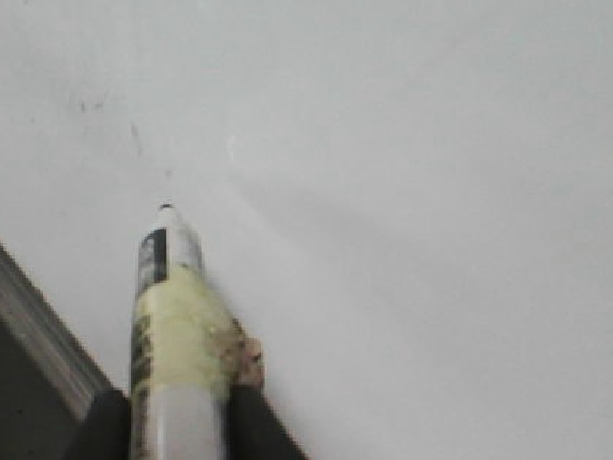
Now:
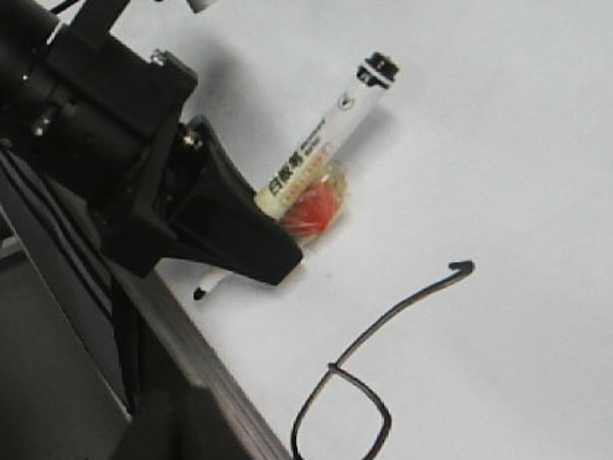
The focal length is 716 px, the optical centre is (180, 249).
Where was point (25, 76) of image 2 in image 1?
moved
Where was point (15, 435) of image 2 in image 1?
out of view
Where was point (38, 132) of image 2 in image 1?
moved
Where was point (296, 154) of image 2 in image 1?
moved
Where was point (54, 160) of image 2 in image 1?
moved
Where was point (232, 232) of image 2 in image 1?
moved
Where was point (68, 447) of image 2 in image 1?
out of view
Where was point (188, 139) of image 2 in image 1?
moved
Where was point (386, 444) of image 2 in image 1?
hidden
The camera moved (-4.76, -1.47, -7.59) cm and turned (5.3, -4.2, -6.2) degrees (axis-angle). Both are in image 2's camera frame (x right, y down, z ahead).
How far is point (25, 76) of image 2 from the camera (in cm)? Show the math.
In image 1: it moved, so can't triangulate
Estimated depth: about 26.9 cm
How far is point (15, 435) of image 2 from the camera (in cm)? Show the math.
In image 1: out of view, so can't triangulate
Estimated depth: about 125.9 cm
